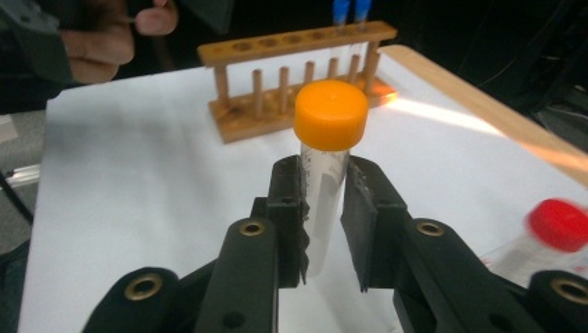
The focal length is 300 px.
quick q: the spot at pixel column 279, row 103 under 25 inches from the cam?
Yes.
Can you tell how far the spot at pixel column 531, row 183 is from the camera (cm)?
About 31.4 centimeters.
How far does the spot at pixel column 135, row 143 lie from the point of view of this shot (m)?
About 0.332 meters.
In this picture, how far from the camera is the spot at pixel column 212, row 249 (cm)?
About 24.6 centimeters.
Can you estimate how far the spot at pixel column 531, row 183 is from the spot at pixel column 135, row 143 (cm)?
About 42.8 centimeters.
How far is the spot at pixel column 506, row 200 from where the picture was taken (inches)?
About 11.6 inches.
